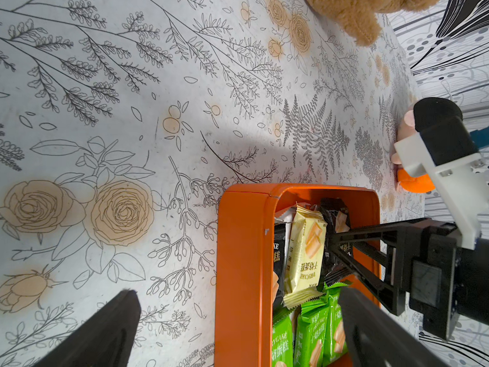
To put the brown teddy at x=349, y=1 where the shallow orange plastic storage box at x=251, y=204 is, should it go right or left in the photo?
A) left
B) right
A) left

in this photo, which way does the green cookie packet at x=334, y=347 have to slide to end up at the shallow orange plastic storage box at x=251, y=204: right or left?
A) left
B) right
A) left

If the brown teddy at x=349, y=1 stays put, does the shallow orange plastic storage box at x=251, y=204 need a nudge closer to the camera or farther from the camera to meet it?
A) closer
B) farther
B) farther

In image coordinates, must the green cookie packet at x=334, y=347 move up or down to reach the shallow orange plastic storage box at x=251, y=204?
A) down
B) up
B) up

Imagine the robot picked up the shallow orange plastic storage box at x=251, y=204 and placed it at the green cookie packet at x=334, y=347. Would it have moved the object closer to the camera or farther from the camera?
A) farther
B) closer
A) farther

